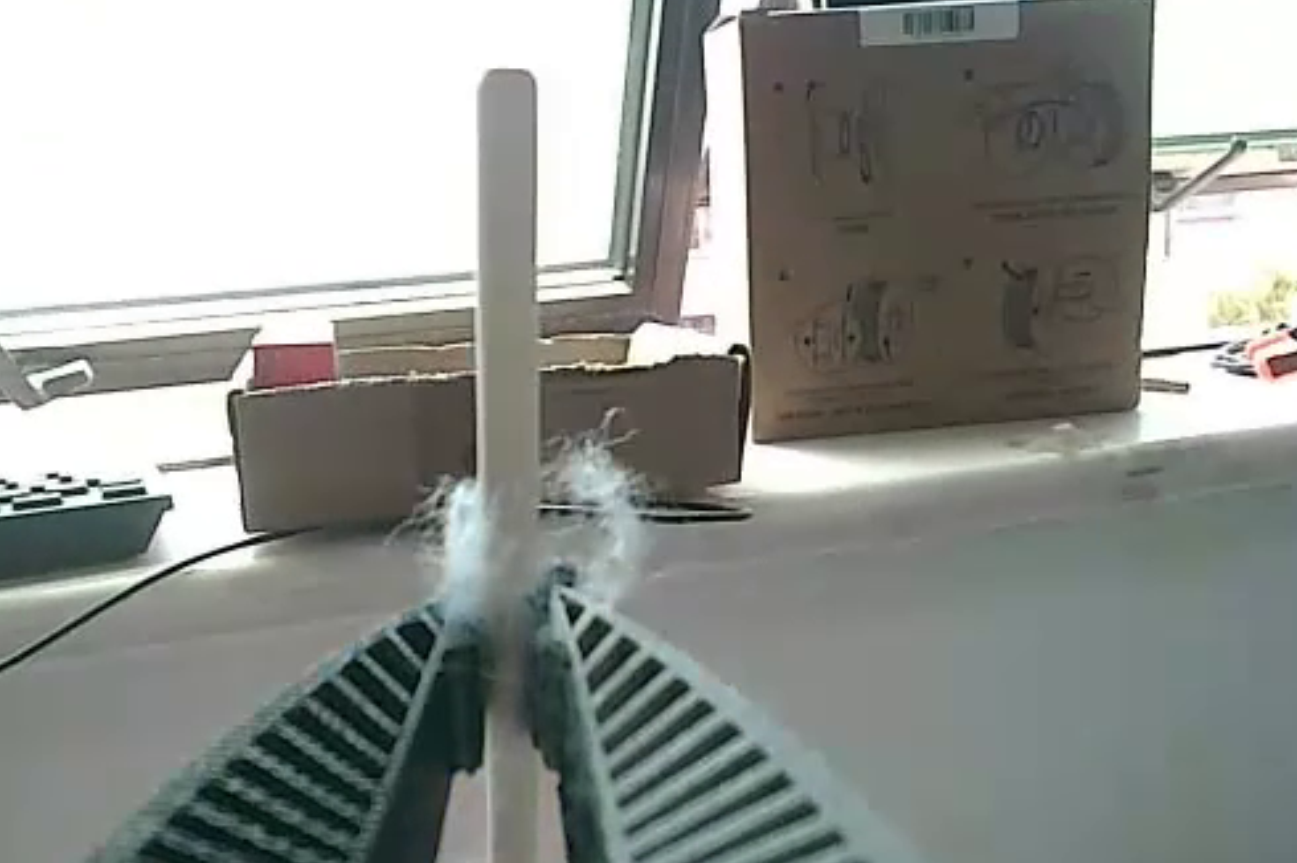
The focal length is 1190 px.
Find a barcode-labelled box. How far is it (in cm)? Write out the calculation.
Location: (927, 231)
Edge pixels: (945, 1), (960, 425)
Apparent size = sqrt((960 - 945)^2 + (425 - 1)^2) = 424 px
Actual size: about 18.5 cm
Depth = focal length * actual size / apparent size = 1190 * 18.5 / 424 = 51.9 cm
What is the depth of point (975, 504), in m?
0.478
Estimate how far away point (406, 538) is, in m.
0.425
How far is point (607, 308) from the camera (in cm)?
83.7
